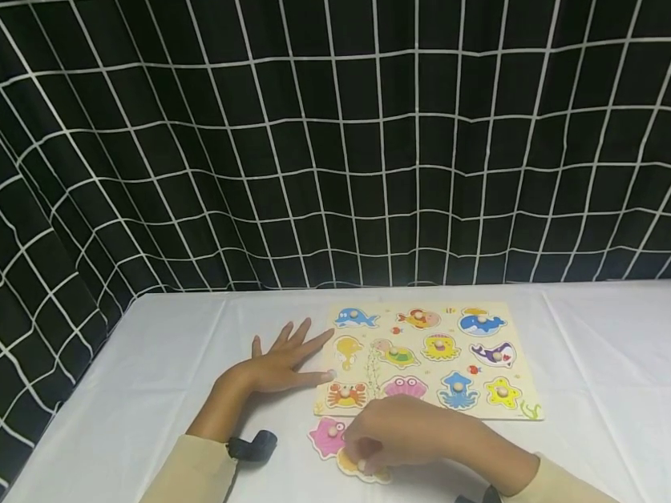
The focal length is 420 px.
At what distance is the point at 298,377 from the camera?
1.949 ft

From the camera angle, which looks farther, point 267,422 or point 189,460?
point 267,422

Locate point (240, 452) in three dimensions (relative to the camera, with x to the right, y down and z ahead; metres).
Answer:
(-0.115, 0.271, 0.513)

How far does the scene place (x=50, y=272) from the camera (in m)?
0.56

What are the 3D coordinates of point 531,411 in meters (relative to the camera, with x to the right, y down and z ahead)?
(0.250, 0.226, 0.521)

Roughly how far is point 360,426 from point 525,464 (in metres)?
0.17

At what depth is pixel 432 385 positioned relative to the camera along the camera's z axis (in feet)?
1.86

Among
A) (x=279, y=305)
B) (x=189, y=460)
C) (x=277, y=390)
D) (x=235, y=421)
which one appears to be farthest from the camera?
(x=279, y=305)

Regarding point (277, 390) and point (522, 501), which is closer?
point (522, 501)

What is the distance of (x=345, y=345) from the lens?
25.39 inches

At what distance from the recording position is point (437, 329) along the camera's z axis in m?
0.65

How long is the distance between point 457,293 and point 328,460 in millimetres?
361

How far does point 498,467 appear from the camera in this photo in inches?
15.12

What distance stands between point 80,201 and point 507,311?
695 mm

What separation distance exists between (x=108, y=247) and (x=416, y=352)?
538mm

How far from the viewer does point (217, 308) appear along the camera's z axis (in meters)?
0.75

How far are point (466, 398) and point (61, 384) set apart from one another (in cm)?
56.0

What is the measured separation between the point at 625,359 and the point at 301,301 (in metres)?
0.50

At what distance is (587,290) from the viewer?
27.08 inches

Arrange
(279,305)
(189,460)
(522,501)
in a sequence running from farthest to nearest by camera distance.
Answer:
(279,305)
(189,460)
(522,501)

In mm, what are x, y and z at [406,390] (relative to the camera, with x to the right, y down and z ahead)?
(99, 213, 574)

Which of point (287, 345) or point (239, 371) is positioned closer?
point (239, 371)

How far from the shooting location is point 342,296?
74.4 cm
